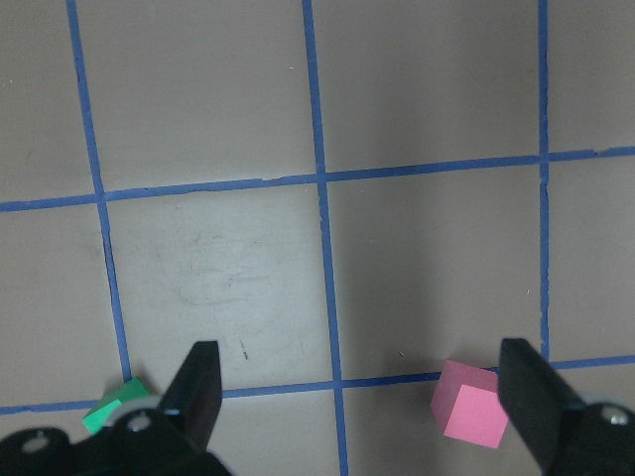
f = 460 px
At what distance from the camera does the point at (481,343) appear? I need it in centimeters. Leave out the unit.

53.4

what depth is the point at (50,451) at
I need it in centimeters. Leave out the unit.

9.0

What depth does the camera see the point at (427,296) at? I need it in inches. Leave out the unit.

20.7

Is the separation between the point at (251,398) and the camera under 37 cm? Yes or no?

no

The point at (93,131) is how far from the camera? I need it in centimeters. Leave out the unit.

49.6

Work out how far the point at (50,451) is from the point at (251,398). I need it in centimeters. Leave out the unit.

47.9

